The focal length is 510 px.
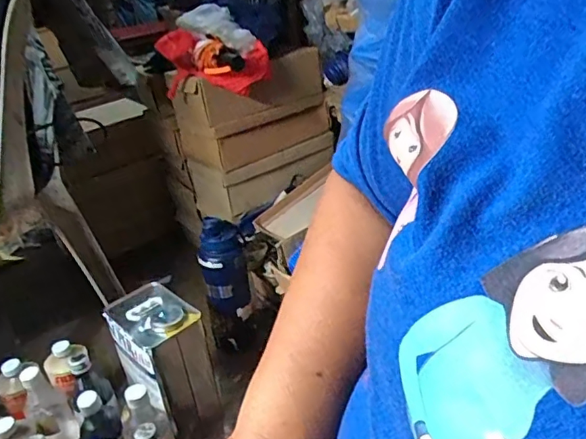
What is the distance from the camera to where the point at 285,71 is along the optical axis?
114.0 cm

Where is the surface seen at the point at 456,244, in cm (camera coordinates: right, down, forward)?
(5.3, 0.8, 16.5)

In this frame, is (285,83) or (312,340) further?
(285,83)

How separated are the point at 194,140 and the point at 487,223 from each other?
38.84 inches

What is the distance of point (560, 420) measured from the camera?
12.8cm

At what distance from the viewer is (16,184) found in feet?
2.827

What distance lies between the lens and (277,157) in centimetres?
119.0

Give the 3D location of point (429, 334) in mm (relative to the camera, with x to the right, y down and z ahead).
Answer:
(42, 35, 159)

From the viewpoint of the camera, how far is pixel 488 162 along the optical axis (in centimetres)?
17.3

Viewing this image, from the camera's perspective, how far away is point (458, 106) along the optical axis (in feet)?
0.628

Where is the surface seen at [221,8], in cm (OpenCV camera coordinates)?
(-15.4, -45.2, 110.1)

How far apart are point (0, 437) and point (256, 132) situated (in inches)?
28.63

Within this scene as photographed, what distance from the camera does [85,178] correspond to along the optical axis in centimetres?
118.3

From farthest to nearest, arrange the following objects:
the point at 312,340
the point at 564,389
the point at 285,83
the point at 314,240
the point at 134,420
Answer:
1. the point at 285,83
2. the point at 134,420
3. the point at 314,240
4. the point at 312,340
5. the point at 564,389

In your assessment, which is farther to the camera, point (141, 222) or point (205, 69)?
point (141, 222)

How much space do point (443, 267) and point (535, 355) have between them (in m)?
0.038

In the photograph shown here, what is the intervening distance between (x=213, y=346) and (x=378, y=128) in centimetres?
83.0

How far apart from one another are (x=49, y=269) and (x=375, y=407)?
5.001ft

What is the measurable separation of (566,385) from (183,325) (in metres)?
0.745

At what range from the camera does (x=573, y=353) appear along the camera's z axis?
5.21 inches

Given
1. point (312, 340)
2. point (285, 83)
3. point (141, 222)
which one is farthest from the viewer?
point (141, 222)

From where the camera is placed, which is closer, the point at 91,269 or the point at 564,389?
the point at 564,389

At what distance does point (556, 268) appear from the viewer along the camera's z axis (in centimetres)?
14.5
